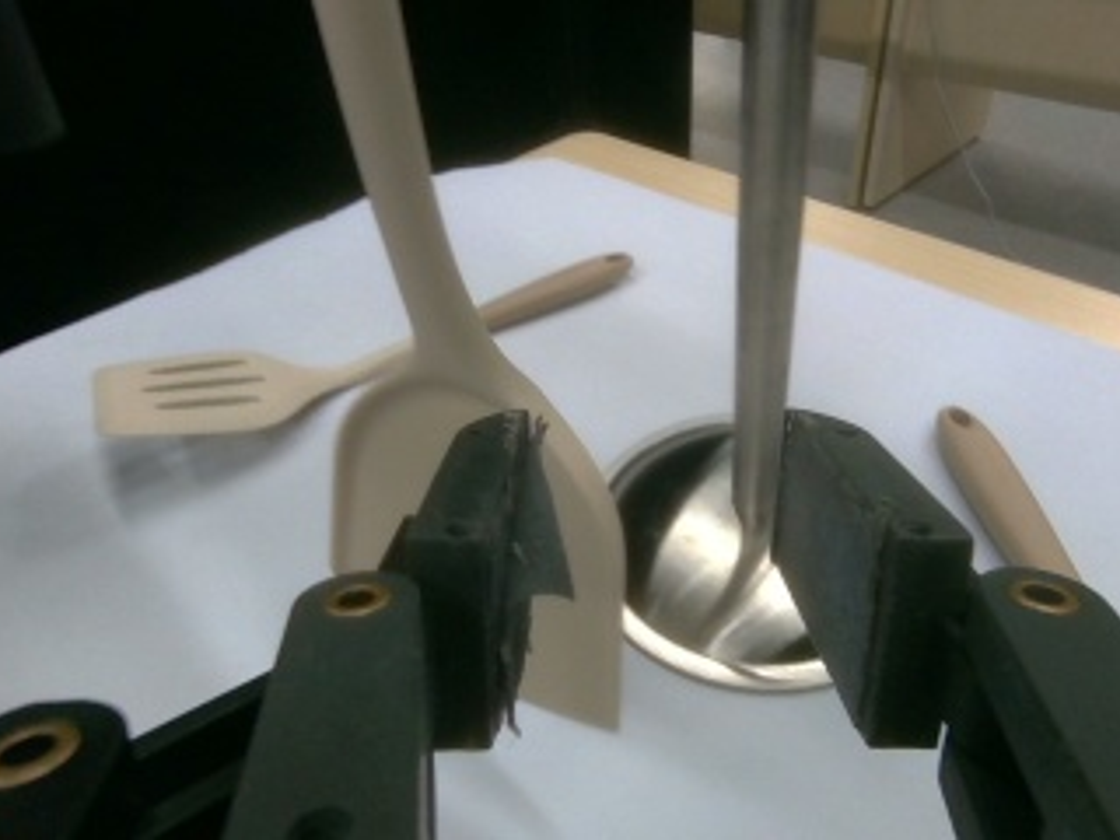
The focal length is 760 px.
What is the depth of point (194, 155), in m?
0.754
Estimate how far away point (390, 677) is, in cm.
6.0
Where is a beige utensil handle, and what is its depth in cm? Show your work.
Location: (981, 467)
Endpoints: (976, 515), (1027, 484)
Span in pixels = √((1027 − 976)² + (515 − 484)²) = 60 px
Actual span ≈ 2.3 cm
Depth = focal length × actual span / span in pixels = 760 × 2.3 / 60 = 29.1 cm
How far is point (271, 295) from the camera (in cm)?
51.5
